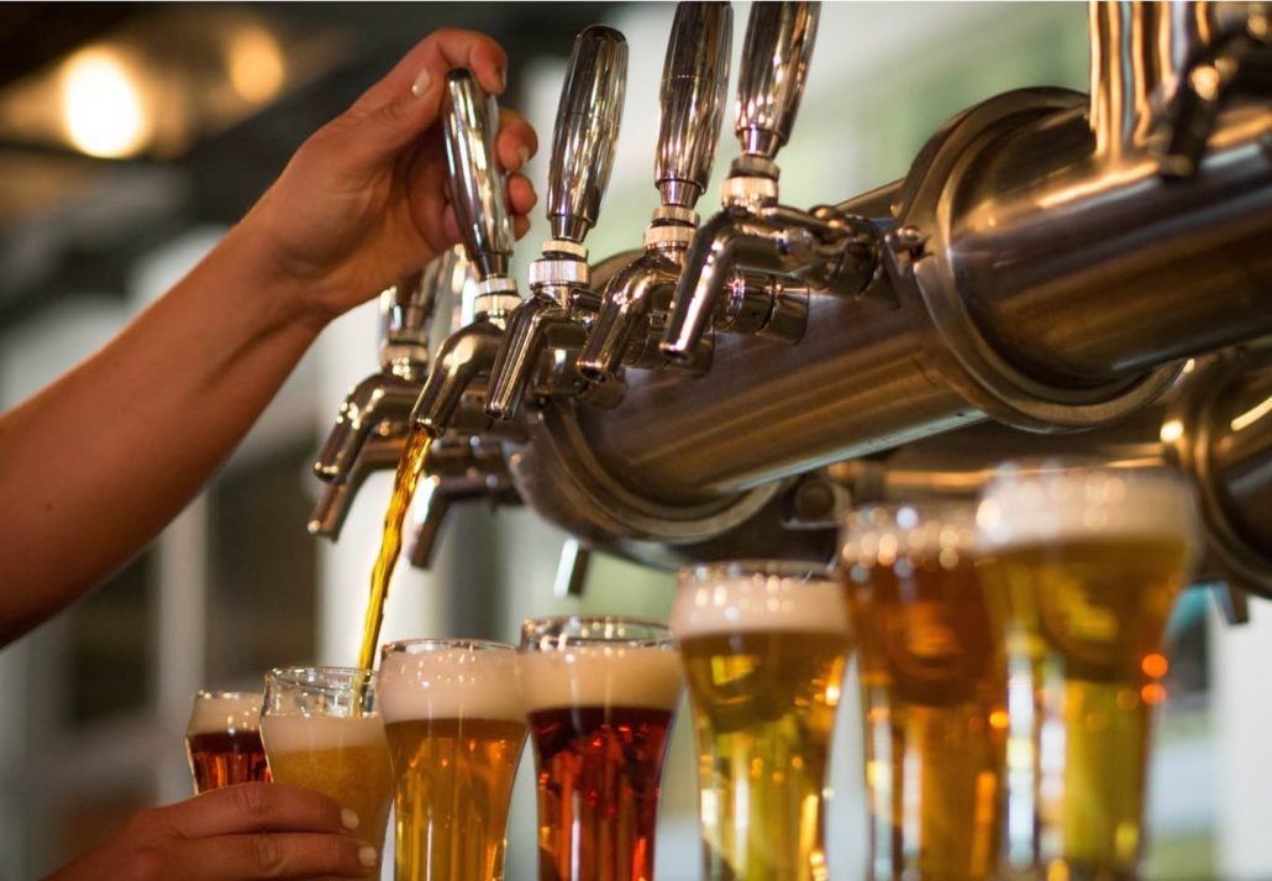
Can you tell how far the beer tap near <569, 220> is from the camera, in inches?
~50.1 in

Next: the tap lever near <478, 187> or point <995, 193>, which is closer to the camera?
point <995, 193>

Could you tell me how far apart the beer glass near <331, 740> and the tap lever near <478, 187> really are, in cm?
~26.4 cm

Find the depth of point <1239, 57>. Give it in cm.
~99.5 cm

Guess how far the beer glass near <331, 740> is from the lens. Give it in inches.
~49.5 in

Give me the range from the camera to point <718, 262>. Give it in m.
~1.129 m

